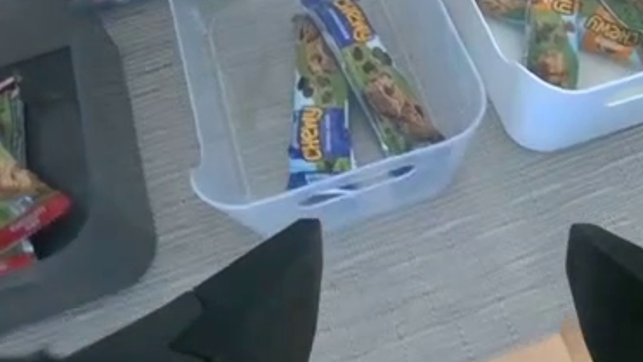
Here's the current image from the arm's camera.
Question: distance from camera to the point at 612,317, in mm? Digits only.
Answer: 84

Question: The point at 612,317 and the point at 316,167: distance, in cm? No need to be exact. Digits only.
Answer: 25

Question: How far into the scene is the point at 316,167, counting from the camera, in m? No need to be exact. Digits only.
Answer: 0.33

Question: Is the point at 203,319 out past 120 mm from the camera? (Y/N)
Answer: N.

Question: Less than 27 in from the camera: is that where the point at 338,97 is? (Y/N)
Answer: Y.

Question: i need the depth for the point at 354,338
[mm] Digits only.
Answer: 298

